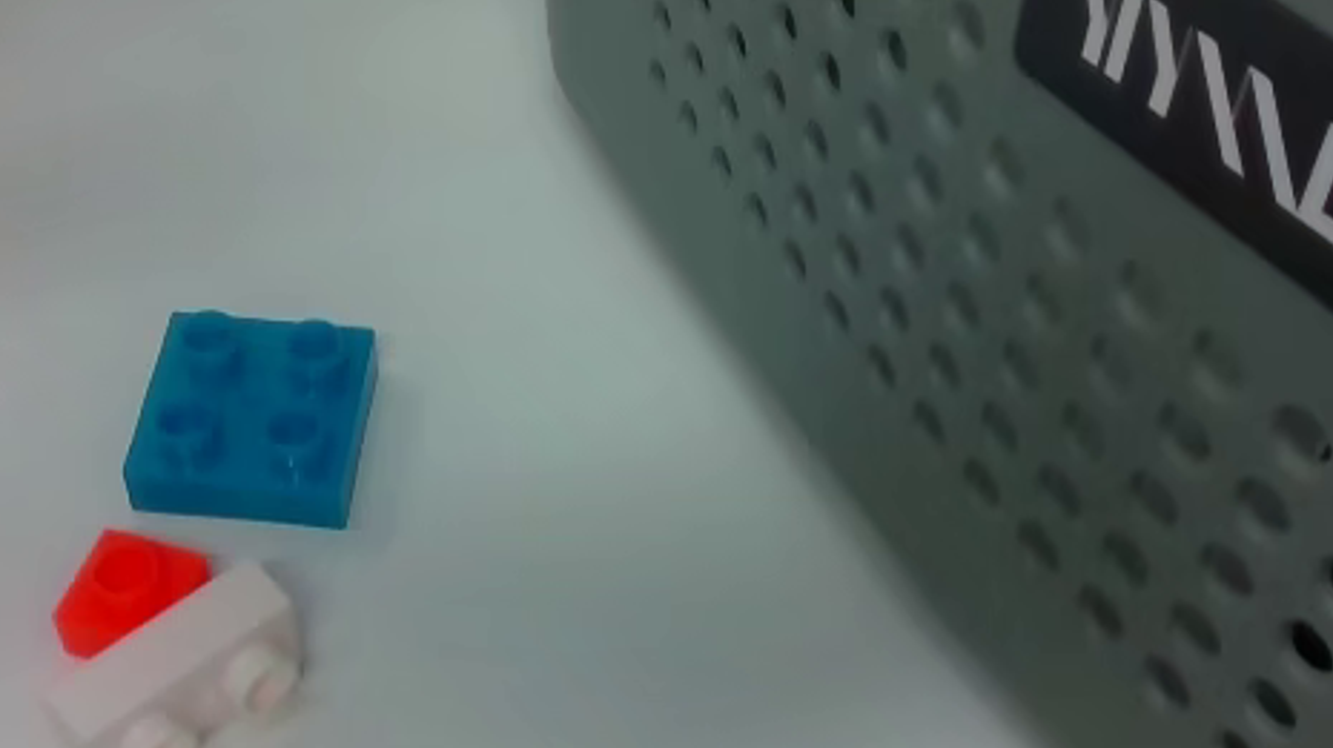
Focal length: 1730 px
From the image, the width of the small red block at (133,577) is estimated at 0.02 m.
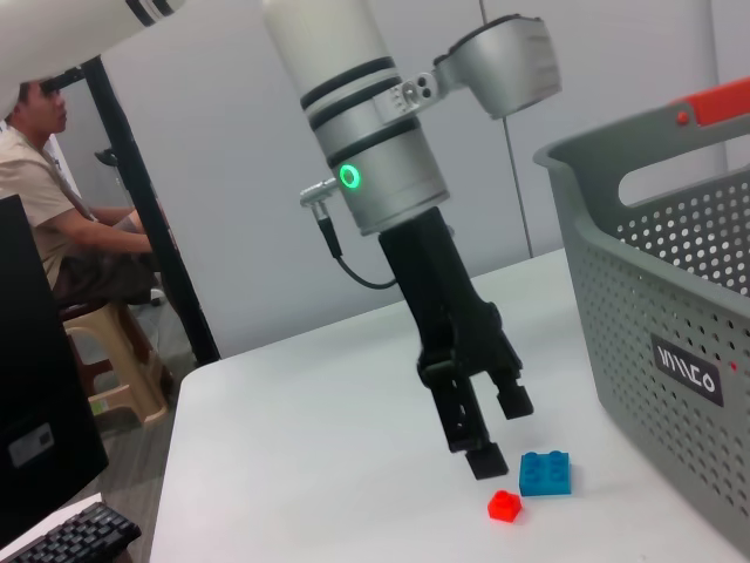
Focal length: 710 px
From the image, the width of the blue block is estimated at 0.03 m.
